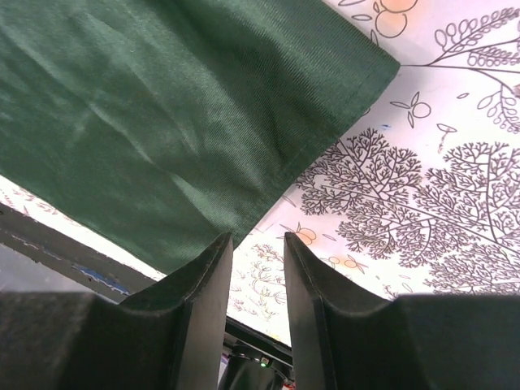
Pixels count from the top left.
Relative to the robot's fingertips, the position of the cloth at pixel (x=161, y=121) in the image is higher.
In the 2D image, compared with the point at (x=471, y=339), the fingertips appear higher.
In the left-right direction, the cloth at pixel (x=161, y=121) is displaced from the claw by 4.7 cm to the left.
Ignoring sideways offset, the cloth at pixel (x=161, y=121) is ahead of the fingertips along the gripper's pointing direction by 4.6 cm.
